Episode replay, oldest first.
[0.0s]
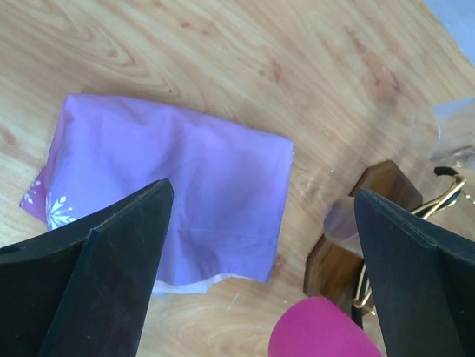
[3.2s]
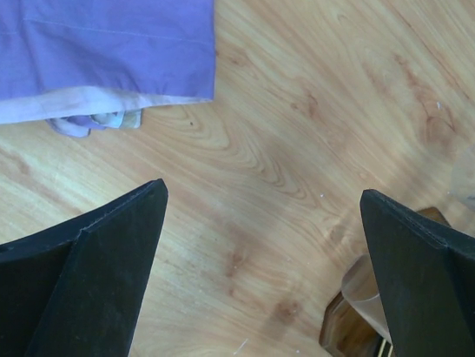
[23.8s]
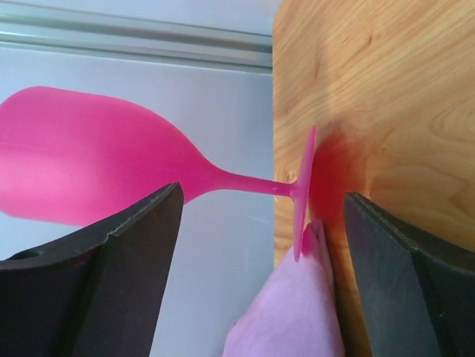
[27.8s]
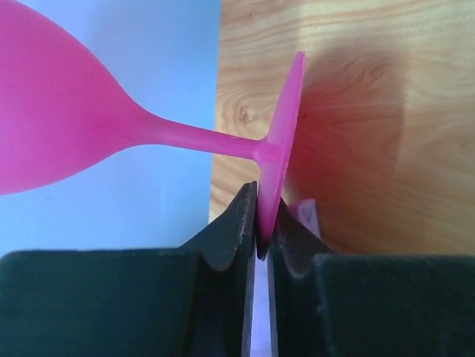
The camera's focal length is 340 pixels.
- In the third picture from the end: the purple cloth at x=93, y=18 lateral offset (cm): 12.9 to the left
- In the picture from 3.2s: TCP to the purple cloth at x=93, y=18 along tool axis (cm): 15.1
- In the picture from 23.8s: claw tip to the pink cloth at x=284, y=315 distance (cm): 8.3
